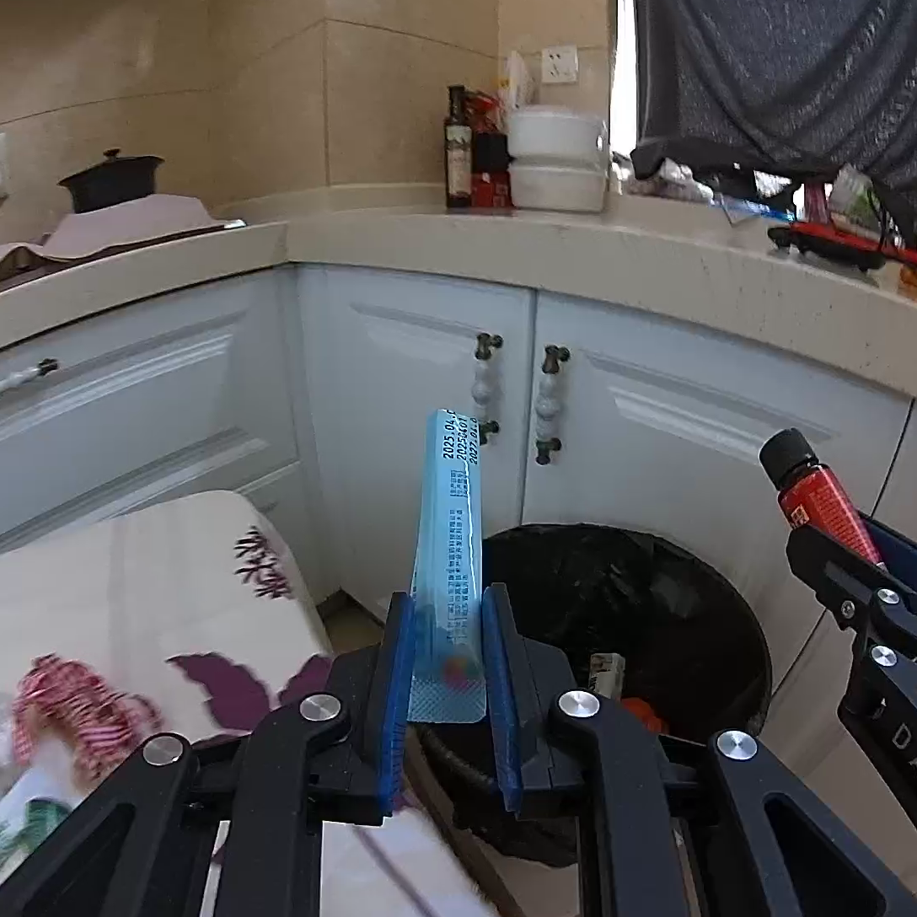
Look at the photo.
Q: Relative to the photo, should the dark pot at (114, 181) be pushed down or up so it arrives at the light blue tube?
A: down
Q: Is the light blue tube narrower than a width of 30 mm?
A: yes
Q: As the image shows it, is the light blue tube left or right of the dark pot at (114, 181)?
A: right
